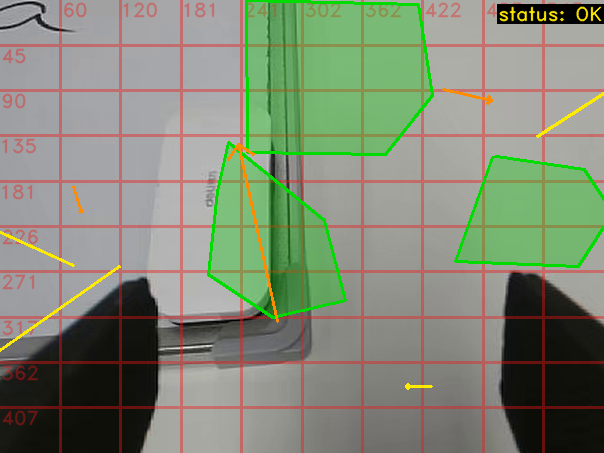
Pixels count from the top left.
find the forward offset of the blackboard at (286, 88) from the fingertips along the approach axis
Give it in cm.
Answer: 32.0 cm.
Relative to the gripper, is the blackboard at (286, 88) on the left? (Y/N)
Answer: Y.
